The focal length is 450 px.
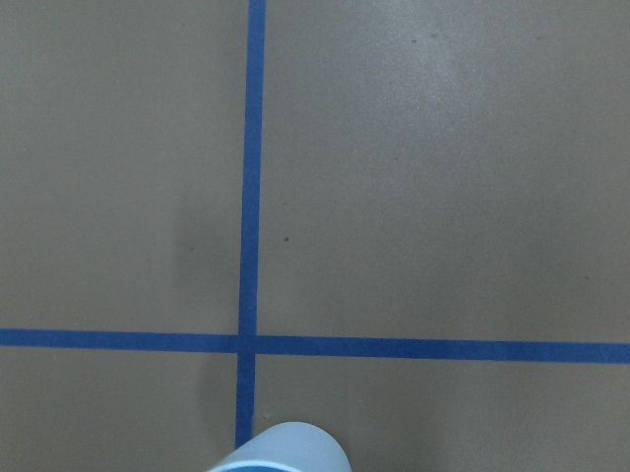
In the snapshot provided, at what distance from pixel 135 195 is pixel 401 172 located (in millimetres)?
151

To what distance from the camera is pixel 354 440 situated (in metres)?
0.24

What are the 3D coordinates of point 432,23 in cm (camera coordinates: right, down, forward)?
(6.5, -11.7, 25.1)

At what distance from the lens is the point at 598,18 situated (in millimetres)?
240

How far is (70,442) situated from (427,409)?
198 millimetres

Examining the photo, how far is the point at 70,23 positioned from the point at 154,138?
0.306 ft

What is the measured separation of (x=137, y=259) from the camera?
0.26 meters

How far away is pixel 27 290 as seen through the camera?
264 mm

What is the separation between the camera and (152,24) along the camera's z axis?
0.886 feet

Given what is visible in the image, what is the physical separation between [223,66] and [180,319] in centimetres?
14.6

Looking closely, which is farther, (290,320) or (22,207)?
(22,207)

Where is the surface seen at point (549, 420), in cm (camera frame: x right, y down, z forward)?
(11.7, 9.3, 22.6)

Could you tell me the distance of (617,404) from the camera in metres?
0.22

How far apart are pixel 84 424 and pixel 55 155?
6.15 inches

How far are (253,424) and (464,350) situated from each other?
0.12 m

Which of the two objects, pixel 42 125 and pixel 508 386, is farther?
pixel 42 125

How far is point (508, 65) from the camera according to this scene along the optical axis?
24.4 centimetres

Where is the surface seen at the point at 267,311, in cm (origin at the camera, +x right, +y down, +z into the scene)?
(-2.6, 4.2, 24.7)

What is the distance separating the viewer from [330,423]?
0.24 m

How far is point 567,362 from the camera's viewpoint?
22.8 cm

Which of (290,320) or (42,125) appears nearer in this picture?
(290,320)
